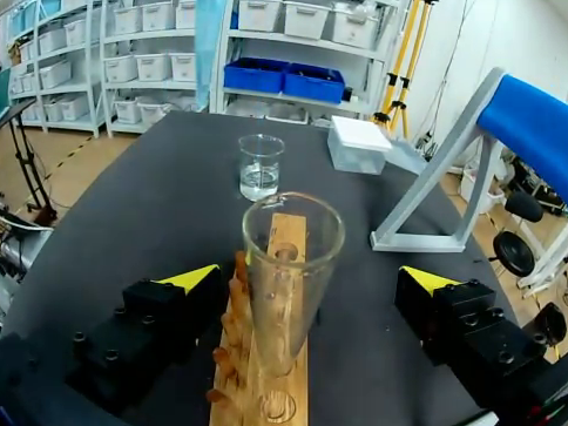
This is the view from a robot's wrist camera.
The surface at (282,83) and the surface at (243,46) are seventy-three centimetres apart.
The camera is separated from the surface at (282,83) by one hundred fifty-four centimetres.
The distance from the camera to the surface at (326,337) comes out to twenty-three centimetres.
In camera coordinates, the surface at (222,100) has a depth of one hundred sixty-six centimetres.
From the lens, the surface at (243,46) is about one hundred eighty-one centimetres away.
